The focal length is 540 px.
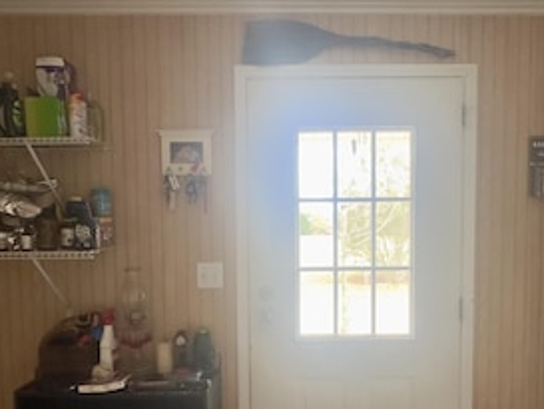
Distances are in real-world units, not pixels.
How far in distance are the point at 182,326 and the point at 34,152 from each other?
0.92 m

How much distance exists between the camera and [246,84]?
2.27 metres

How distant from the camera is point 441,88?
222 centimetres

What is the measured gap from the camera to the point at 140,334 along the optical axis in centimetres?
219

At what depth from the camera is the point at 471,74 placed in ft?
7.25

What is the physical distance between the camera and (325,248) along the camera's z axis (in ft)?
7.39

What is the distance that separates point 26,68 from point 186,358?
4.38 feet

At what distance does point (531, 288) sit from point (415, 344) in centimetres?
54

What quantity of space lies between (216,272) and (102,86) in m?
0.88

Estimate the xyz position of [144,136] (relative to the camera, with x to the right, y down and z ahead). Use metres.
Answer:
(-0.51, -0.26, 2.28)

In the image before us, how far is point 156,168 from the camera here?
89.7 inches

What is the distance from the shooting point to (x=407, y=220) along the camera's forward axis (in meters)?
2.24

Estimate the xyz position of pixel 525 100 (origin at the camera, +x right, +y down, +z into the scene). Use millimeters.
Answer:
(1040, -413, 2195)

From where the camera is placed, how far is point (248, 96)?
2.27 m

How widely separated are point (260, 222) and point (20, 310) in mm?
1058

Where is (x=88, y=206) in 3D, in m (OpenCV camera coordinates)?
(-0.71, 0.02, 2.17)

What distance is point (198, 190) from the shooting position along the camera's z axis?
2254 mm

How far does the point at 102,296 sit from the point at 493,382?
1683 millimetres
